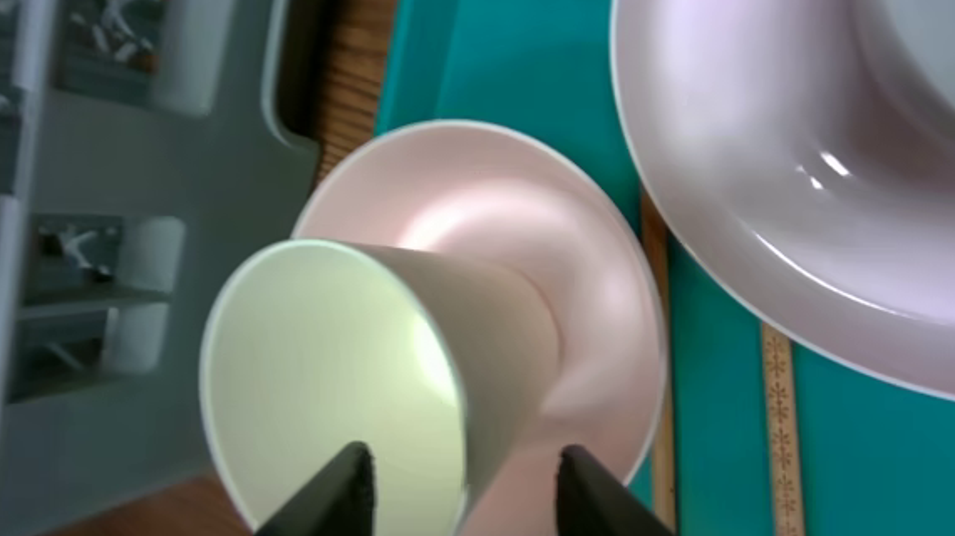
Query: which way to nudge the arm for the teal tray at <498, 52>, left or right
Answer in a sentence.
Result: I'd say right.
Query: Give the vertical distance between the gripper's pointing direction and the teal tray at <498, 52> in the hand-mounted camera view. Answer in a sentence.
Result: Offset is 0.063 meters up.
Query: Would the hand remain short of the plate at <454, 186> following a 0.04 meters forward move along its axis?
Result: Yes
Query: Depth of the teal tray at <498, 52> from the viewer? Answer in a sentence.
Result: I'd estimate 0.186 meters.
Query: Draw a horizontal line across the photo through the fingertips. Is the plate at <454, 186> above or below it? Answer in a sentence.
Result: The plate at <454, 186> appears above the fingertips in the photo.
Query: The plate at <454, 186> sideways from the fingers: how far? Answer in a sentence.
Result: I'd say 0.003 meters left.
